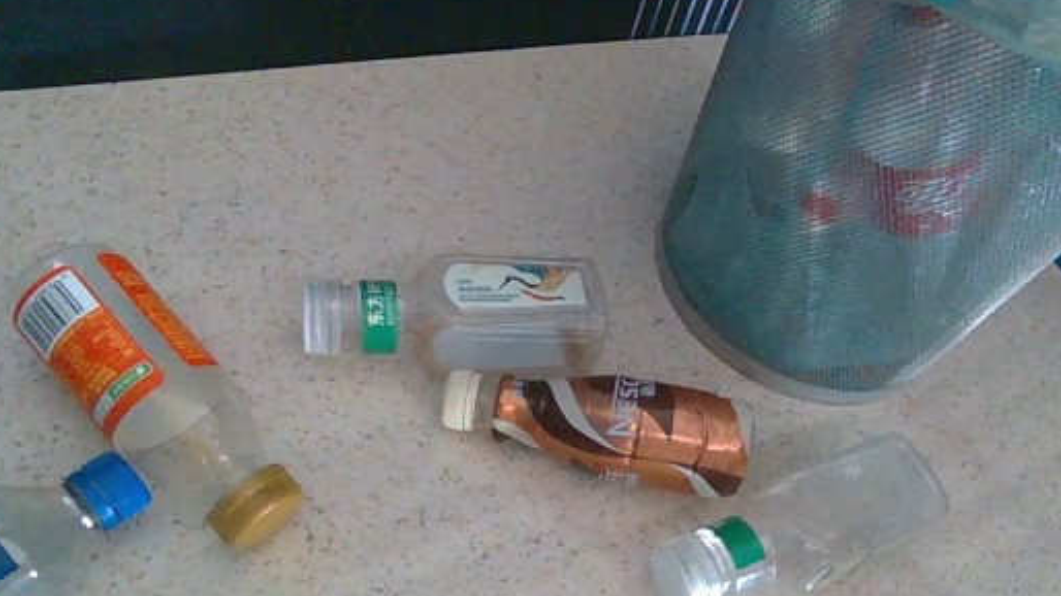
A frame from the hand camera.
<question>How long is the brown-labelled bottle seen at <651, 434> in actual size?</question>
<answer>160 mm</answer>
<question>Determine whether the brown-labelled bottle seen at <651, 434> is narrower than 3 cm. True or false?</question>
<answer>False</answer>
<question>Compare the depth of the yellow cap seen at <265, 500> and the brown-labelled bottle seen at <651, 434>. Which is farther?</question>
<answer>The brown-labelled bottle</answer>
